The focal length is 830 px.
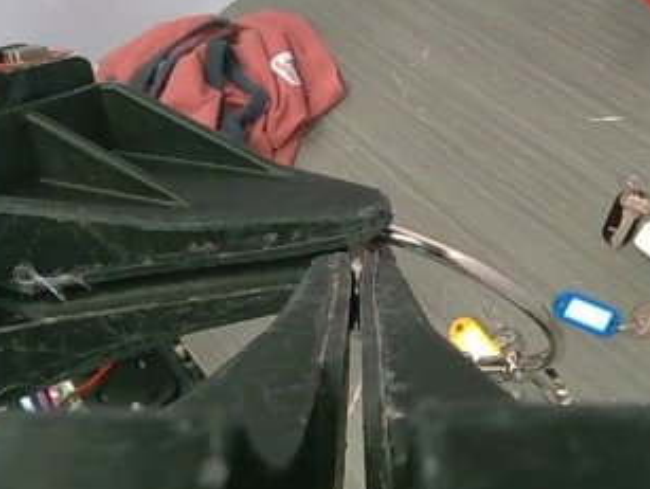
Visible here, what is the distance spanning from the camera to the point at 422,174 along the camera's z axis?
688 mm

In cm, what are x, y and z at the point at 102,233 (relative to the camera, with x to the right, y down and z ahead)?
(-3.8, -0.2, 14.6)

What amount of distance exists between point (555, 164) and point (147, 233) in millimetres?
546

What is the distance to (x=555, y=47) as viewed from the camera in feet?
2.304

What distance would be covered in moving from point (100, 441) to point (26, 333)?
0.121 m

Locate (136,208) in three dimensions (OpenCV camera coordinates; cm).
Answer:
(-3.5, -0.7, 15.5)

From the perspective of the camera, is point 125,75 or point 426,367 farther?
point 125,75

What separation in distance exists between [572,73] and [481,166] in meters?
0.114

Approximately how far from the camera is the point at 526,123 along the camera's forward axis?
2.215 ft

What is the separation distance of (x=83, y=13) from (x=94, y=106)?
0.750m

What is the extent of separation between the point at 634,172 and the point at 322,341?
56.7cm

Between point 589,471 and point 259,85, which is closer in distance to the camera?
point 589,471

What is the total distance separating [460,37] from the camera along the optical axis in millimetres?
747

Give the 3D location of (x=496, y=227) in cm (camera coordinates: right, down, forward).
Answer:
(13.3, -1.4, 63.9)

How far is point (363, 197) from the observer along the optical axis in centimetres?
16.0

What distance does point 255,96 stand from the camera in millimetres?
740

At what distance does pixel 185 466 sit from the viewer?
44 mm

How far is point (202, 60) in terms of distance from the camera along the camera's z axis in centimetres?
74.7

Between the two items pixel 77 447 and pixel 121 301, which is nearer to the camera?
pixel 77 447

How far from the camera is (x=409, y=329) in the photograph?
10.7 centimetres

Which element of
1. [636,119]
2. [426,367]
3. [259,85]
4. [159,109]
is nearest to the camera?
[426,367]

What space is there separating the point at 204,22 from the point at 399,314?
2.326 ft

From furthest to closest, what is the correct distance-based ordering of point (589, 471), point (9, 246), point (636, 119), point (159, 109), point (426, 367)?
point (636, 119)
point (159, 109)
point (9, 246)
point (426, 367)
point (589, 471)
